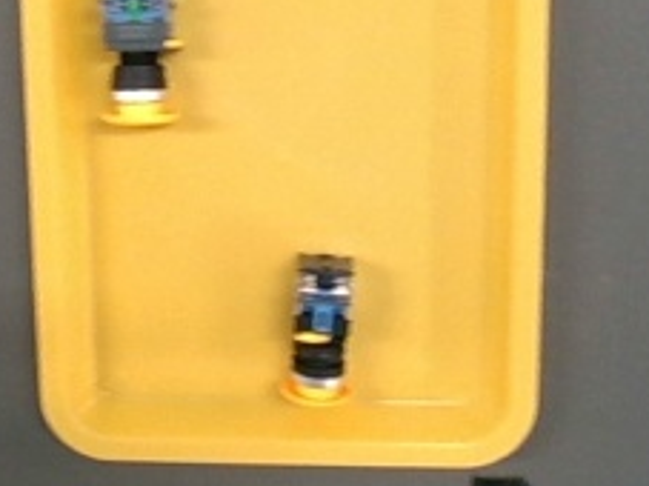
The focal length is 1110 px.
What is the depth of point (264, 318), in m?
0.613
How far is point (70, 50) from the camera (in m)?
0.589
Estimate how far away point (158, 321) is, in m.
0.619
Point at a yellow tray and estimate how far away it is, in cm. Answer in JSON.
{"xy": [418, 98], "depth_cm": 58.5}
